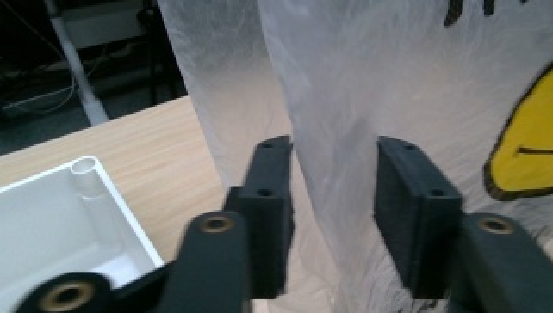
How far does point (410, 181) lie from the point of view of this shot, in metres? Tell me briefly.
The camera is separated from point (410, 181) by 0.083m.
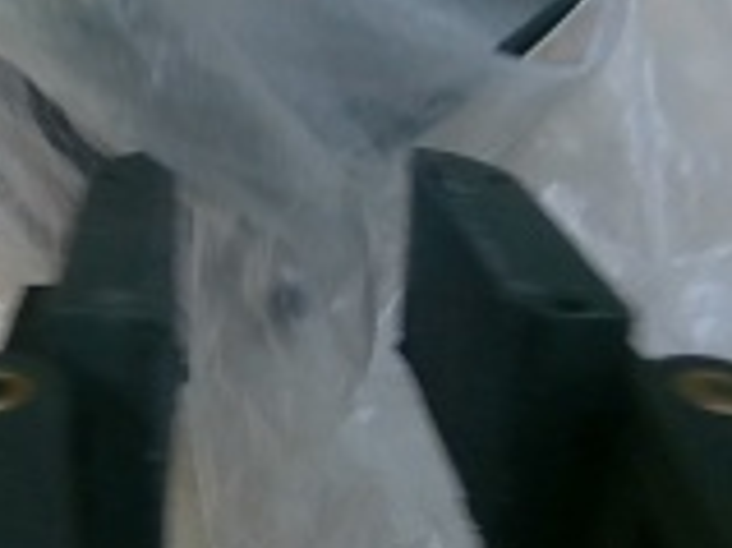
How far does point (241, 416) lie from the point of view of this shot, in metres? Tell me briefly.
The camera is separated from point (241, 416) by 0.155m.
